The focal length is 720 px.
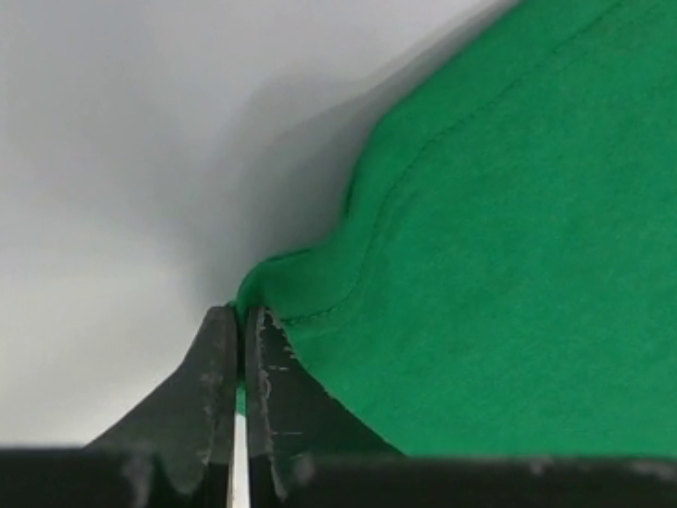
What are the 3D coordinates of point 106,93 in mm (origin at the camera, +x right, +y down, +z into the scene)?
(-46, -32, 136)

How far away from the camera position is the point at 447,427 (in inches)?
8.16

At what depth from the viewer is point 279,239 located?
0.17m

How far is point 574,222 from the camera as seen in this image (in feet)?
0.61

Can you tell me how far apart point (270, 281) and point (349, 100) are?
0.04 meters

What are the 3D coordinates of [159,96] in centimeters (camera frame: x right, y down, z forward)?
(-3.6, -3.2, 14.1)

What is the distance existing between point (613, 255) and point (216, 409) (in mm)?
137

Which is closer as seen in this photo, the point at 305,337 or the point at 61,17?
the point at 61,17

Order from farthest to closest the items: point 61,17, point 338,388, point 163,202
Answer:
point 338,388 > point 163,202 > point 61,17

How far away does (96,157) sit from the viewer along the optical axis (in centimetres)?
14.1

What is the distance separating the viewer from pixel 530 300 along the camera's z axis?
0.19 m

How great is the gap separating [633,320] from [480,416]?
0.05 metres

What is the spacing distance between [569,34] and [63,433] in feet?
0.48

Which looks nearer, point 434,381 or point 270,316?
point 270,316

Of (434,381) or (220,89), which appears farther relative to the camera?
(434,381)

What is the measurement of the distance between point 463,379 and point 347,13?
10.2cm

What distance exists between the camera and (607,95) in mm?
170

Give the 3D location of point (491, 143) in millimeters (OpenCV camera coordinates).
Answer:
(34, -25, 166)

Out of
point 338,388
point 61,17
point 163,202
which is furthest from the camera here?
point 338,388

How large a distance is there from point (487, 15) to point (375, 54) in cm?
2.7

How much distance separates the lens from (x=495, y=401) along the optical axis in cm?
20.9

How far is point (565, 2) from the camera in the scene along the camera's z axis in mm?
156

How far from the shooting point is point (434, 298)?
0.598ft
